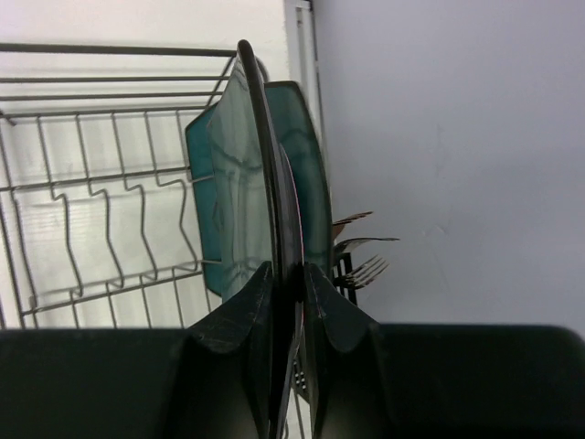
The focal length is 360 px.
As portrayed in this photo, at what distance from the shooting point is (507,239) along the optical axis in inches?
11.06

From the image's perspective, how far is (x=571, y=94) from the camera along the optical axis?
23.0cm

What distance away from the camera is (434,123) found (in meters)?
0.335

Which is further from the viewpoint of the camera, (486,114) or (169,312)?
(169,312)

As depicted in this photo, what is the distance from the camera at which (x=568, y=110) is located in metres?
0.233

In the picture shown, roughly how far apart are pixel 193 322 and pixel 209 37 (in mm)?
311

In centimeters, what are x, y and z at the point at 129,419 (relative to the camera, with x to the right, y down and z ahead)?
(-1.3, 1.6, 2.8)

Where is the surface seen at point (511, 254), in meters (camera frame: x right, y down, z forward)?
(0.174, 0.029, 0.279)

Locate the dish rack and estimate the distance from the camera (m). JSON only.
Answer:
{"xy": [91, 183], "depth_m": 0.347}

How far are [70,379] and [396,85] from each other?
39.7 cm

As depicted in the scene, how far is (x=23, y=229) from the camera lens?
32.4cm

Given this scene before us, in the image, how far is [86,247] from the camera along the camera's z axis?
0.345m

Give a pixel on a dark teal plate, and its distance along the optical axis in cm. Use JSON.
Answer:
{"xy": [307, 165], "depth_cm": 22.8}

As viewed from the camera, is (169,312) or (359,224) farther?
(359,224)

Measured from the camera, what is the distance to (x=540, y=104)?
248 mm

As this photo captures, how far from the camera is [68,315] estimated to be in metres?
0.339

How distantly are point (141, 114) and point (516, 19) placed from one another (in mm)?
335

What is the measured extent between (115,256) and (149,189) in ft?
0.244
